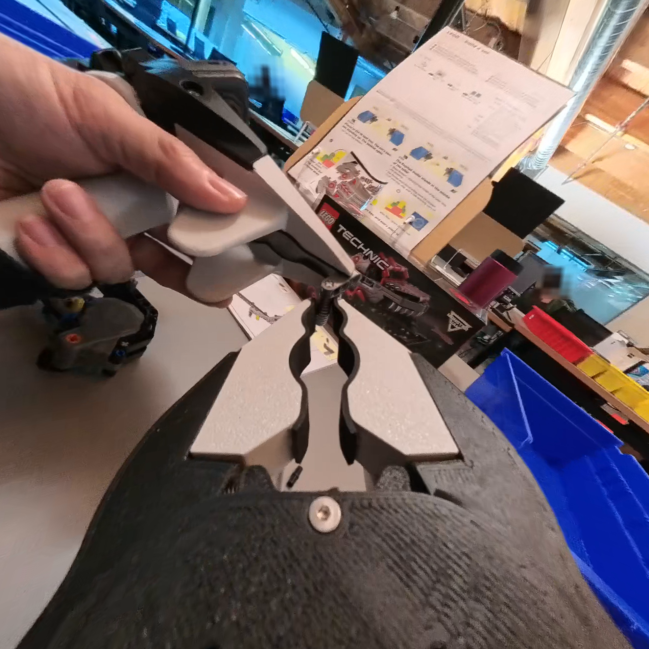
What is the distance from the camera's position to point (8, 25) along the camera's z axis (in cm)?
37.4

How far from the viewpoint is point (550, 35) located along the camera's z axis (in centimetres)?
272.2

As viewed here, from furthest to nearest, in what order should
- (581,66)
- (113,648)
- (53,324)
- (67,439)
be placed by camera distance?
(581,66) → (53,324) → (67,439) → (113,648)

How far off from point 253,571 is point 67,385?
0.632ft

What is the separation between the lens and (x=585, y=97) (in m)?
2.945

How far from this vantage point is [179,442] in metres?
0.065

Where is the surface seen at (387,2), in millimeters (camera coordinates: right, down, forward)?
(1128, -5799, 4899)

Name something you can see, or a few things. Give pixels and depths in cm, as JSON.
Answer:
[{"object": "maroon cup", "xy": [488, 281], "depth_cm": 46.2}, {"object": "partly built dark model", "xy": [95, 337], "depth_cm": 16.7}, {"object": "black ridged rod", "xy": [323, 311], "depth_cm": 14.0}, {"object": "grey table", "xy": [52, 421], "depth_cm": 15.1}, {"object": "propped instruction sheet", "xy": [439, 140], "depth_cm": 47.6}, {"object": "lego box", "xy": [397, 302], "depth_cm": 34.7}]

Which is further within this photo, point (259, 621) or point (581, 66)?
point (581, 66)

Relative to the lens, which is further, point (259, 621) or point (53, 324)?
point (53, 324)

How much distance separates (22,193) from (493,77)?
695 millimetres

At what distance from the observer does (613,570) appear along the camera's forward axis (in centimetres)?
29.8

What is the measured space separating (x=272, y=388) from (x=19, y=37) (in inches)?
26.12

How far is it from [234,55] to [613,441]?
7.178 m

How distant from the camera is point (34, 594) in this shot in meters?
0.109

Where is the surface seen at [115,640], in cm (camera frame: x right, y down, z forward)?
(-2.8, 4.3, 3.7)

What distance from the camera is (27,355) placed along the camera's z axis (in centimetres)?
16.8

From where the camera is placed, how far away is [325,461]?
22.9cm
